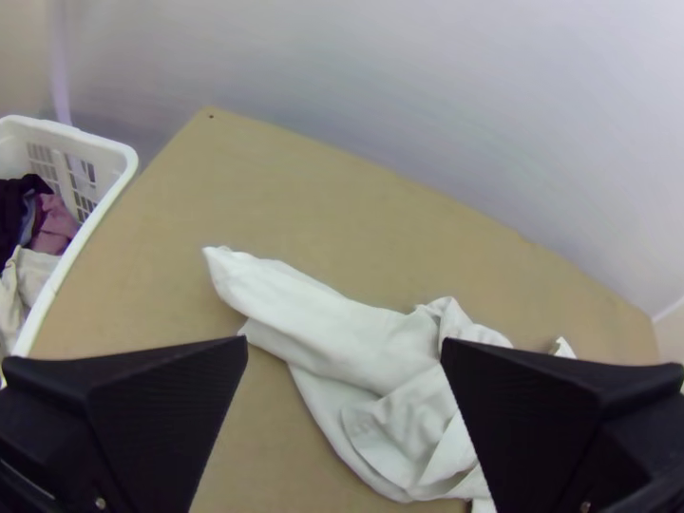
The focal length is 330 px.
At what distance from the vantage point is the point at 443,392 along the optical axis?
24.3cm

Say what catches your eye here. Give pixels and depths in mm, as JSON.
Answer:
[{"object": "t-shirt", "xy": [318, 328], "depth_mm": 259}, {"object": "white laundry basket", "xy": [104, 152], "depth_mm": 359}]

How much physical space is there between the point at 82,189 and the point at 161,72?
24.5 centimetres

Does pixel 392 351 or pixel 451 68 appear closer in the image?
pixel 392 351

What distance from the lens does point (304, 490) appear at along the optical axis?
0.728ft

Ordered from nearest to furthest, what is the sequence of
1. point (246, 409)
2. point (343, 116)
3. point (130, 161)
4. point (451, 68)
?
1. point (246, 409)
2. point (130, 161)
3. point (451, 68)
4. point (343, 116)

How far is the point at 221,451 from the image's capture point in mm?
220

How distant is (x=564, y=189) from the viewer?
526mm

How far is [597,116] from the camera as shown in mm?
393

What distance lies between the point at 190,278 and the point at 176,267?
0.066ft

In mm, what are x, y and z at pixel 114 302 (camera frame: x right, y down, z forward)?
(-214, 42, 253)

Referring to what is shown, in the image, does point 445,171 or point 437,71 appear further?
point 445,171

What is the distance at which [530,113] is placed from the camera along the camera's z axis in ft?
1.43

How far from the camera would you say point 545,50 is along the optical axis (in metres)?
0.34

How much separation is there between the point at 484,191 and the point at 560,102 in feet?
0.76

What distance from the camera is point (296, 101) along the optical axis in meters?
0.49

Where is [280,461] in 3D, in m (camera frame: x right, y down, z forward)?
(-0.051, 0.170, 0.232)

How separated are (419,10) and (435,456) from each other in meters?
0.51
